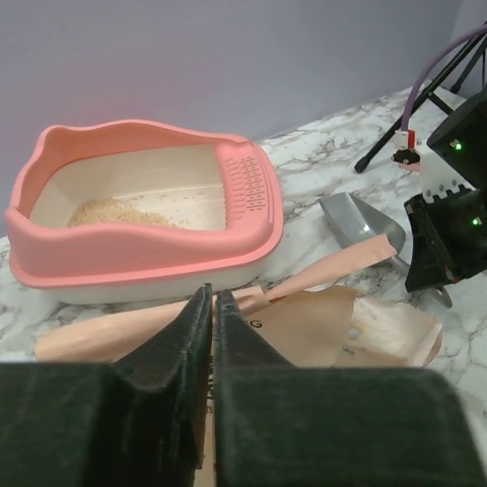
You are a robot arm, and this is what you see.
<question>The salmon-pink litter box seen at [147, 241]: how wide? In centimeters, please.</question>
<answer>34.1 cm</answer>
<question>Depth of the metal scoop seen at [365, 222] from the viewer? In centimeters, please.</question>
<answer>54.8 cm</answer>
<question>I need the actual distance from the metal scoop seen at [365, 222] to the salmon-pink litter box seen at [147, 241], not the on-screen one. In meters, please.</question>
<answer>0.298 m</answer>
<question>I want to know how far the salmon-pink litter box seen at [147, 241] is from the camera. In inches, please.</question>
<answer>17.9 in</answer>
